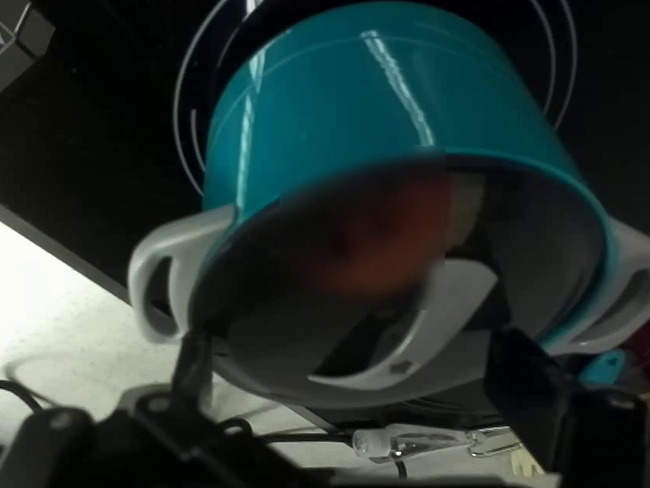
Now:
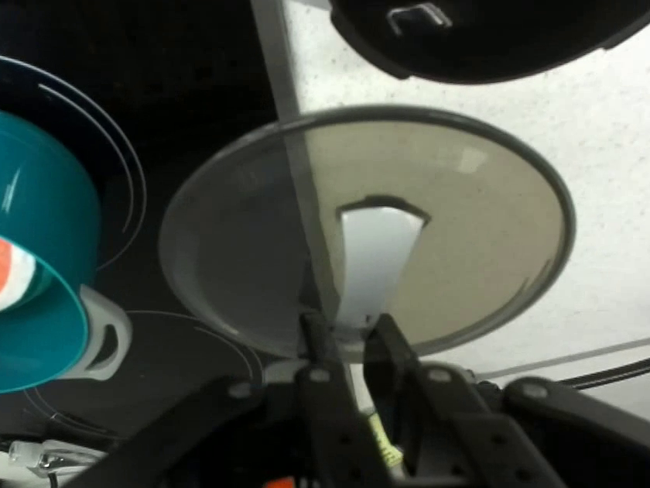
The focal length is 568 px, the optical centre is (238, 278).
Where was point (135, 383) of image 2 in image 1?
hidden
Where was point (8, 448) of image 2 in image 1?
[350, 438]
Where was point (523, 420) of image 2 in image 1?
on the gripper
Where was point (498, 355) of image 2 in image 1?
out of view
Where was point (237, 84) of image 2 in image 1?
out of view
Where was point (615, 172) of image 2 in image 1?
out of view
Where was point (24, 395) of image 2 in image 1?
hidden
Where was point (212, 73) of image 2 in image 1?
out of view
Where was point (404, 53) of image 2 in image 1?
out of view
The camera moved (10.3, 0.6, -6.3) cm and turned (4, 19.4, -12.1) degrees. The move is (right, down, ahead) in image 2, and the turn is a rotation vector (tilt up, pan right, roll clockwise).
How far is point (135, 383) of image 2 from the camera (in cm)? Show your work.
Match in image 1: hidden, so can't triangulate
Estimated depth ≈ 43.2 cm
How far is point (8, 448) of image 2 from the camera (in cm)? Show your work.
Match in image 1: (350, 438)
Lens distortion: small
Corrected for the turn = (350, 438) rotated by (-4, -19.4, 12.1) degrees = (116, 482)
Disparity in x = 116 − 8 = 108 px
Pixels from centre = 116 − 238 = -122 px
Depth = (focal length × move right − pixels from centre × move ahead) ÷ disparity = (568 × 10.3 − (-122) × (-6.3)) ÷ 108 = (5850.4 − 768.6) ÷ 108 = 5081.8 ÷ 108 = 47.1 cm
